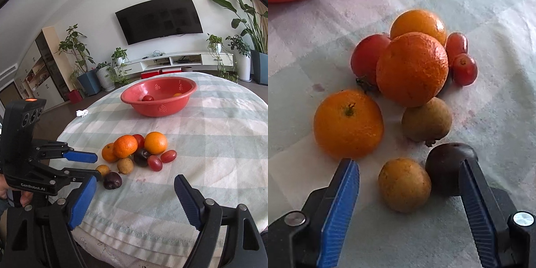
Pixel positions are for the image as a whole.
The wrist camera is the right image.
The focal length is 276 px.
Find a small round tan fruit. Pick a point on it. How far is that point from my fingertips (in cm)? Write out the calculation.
Where the fingertips would meet: at (406, 167), depth ~ 13.1 cm
Small round tan fruit: at (404, 185), depth ~ 12.6 cm
Forward = object depth - fingertip depth = 12.6 - 13.1 = -0.5 cm
Right of the fingertips ~ -0.1 cm
Down from the fingertips ~ 0.8 cm
Straight-line distance = sqrt(forward**2 + right**2 + down**2) = sqrt((-0.5)**2 + (-0.1)**2 + 0.8**2) = 0.9 cm
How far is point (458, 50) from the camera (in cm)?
19.9
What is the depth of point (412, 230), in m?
0.133
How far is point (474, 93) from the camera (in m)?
0.195
